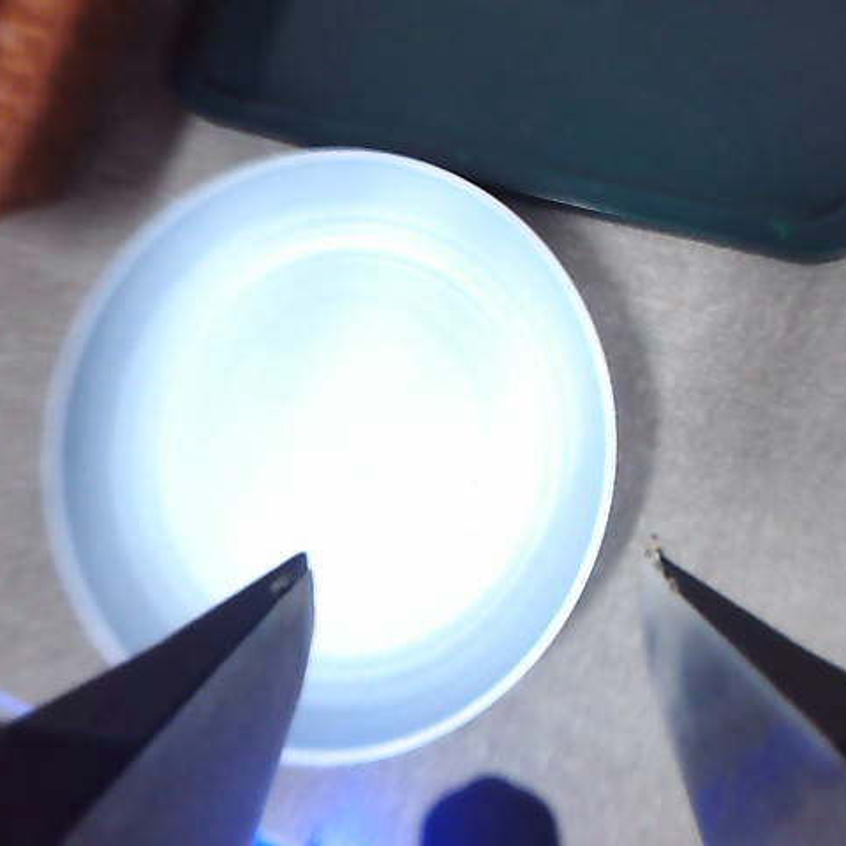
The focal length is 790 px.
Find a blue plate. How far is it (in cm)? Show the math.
Location: (332, 443)
Endpoints: (84, 309), (584, 586)
Apparent size = sqrt((584 - 84)^2 + (586 - 309)^2) = 572 px
Physical size: about 19.7 cm
Depth = focal length * physical size / apparent size = 790 * 19.7 / 572 = 27.2 cm
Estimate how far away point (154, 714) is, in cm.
8.1
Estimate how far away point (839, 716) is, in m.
0.082
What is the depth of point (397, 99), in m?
0.284
